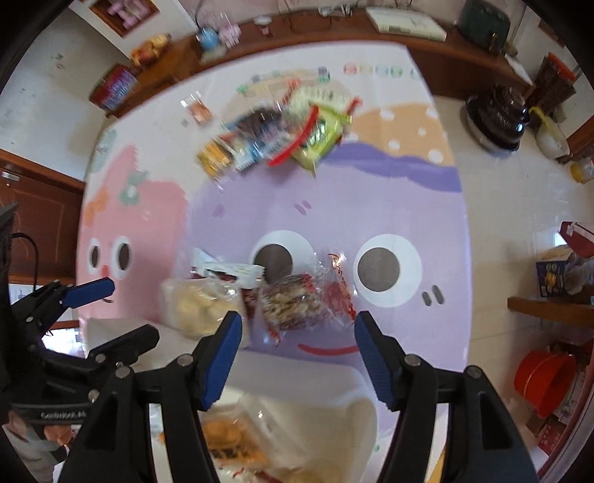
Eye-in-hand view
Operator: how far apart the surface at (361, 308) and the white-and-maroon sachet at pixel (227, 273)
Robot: 130 mm.
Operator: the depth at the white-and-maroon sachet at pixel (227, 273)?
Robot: 210 mm.
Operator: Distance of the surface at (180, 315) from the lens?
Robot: 202 mm.
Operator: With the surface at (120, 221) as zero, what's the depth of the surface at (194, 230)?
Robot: -36 mm.
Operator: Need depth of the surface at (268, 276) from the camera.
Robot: 217 mm.
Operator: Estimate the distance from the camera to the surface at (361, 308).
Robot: 196 mm.
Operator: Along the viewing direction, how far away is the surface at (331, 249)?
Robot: 207 mm.
